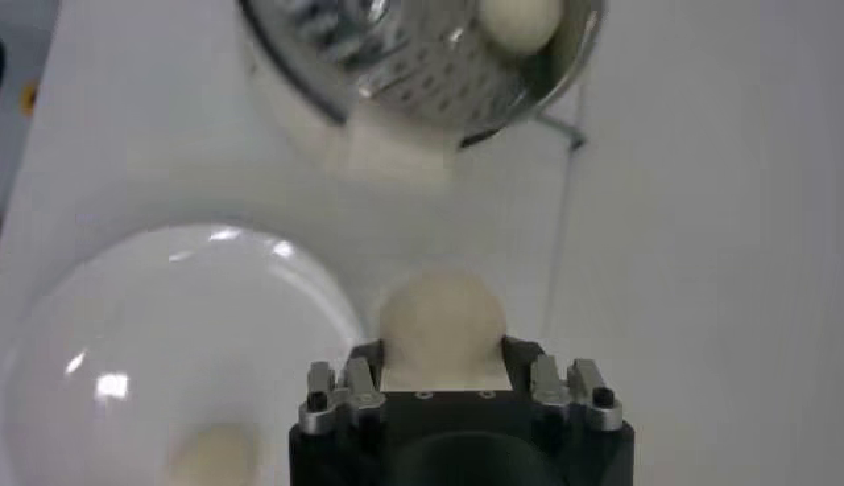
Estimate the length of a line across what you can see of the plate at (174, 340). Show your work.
True size ≈ 20.8 cm
Edge pixels: (183, 227), (183, 441)
Size in pixels = 441 - 227 = 214 px
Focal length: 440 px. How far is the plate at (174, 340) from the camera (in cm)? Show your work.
Distance = focal length * true size / size in pixels = 440 * 20.8 / 214 = 42.8 cm
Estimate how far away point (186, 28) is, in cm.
42.9
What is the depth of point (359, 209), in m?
0.495
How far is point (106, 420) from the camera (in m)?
0.397
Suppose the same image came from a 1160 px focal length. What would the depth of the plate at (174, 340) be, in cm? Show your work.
Distance = focal length * true size / size in pixels = 1160 * 20.8 / 214 = 112.7 cm
